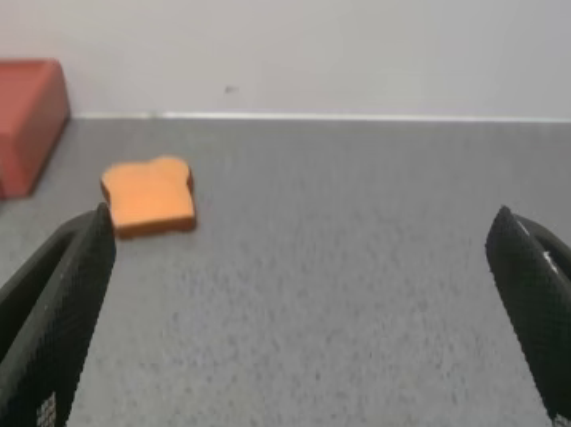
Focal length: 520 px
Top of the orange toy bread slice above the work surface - 0.024 m
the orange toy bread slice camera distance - 0.529 m
